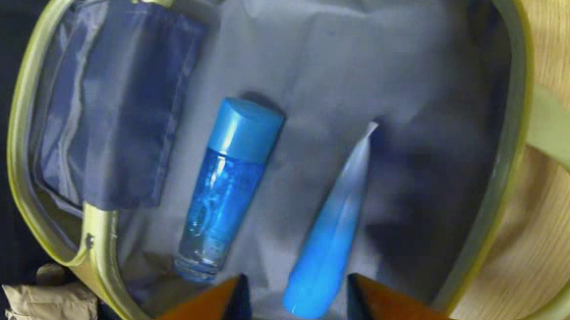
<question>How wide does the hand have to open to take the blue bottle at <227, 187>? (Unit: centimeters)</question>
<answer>Maybe 3.5 centimeters.</answer>
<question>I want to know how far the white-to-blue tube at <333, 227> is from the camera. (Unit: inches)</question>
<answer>About 6.1 inches.</answer>
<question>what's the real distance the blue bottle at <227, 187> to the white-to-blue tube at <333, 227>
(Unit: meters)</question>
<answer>The distance is about 0.067 meters.</answer>
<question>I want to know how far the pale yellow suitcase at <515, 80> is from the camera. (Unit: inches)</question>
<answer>Approximately 3.7 inches.</answer>
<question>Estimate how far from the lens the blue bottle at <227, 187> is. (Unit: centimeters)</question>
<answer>Close to 18.0 centimeters.</answer>
